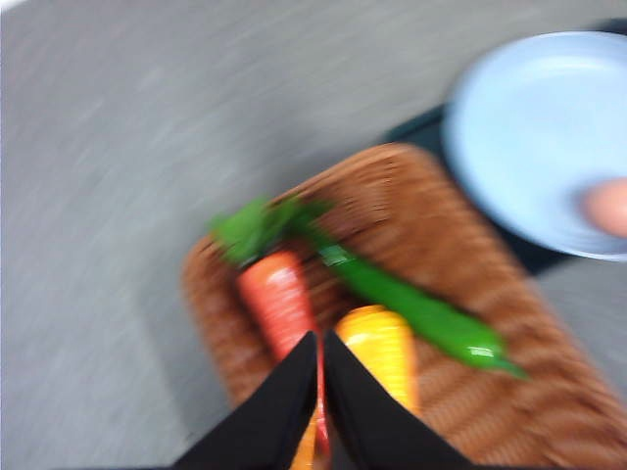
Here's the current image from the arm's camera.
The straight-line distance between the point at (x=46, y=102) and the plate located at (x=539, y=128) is 0.49 m.
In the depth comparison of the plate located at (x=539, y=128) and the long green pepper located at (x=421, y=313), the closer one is the long green pepper.
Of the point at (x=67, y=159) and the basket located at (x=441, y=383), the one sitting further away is the point at (x=67, y=159).
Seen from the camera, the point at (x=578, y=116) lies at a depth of 0.38 m.
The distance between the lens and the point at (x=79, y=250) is 0.40 m.
